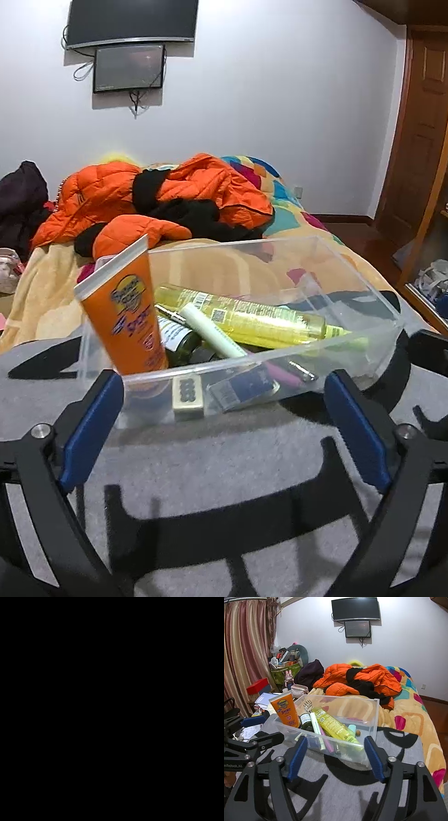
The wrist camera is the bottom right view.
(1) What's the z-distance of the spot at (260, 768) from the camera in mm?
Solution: 60 mm.
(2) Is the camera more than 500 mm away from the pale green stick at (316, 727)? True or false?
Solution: False.
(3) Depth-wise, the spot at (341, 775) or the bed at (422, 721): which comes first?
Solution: The spot at (341, 775).
